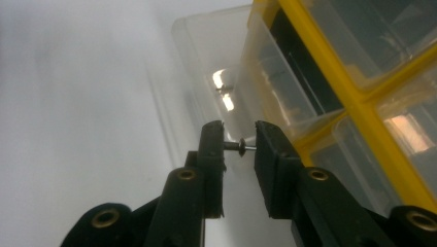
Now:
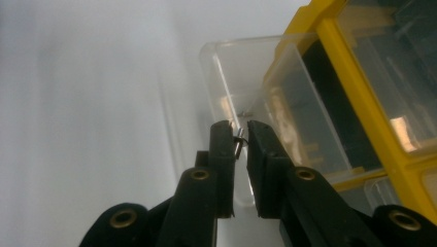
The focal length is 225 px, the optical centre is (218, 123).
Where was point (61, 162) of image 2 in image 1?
[64, 147]
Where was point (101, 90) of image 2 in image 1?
[95, 82]
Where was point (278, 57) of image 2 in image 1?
[247, 28]
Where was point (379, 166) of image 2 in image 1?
[343, 108]
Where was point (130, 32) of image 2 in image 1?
[117, 29]
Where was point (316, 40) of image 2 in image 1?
[279, 8]
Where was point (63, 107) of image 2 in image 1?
[62, 101]
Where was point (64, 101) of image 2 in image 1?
[62, 95]
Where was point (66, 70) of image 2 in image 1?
[62, 68]
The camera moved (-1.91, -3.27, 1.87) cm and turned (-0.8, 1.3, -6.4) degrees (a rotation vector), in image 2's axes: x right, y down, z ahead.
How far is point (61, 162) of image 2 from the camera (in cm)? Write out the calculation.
Same point in image 1: (64, 147)
Lens distortion: small
Corrected for the turn = (64, 147) rotated by (0.8, -1.3, 6.4) degrees = (55, 126)
Parallax in y = 126 - 162 = -36 px
Pixels from centre = 126 - 123 = 3 px
Depth = (focal length × move down - pixels from centre × move ahead) / parallax = (225 × (-3.27) - 3 × 1.87) / (-36) = (-735.75 - 5.61) / (-36) = -741.36 / (-36) = 20.6 cm
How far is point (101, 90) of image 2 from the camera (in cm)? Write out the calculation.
Same point in image 1: (95, 82)
Lens distortion: small
Corrected for the turn = (95, 82) rotated by (0.8, -1.3, 6.4) degrees = (94, 64)
Parallax in y = 64 - 90 = -26 px
Pixels from centre = 64 - 123 = -59 px
Depth = (focal length × move down - pixels from centre × move ahead) / parallax = (225 × (-3.27) - (-59) × 1.87) / (-26) = (-735.75 - (-110.33)) / (-26) = -625.42 / (-26) = 24.1 cm
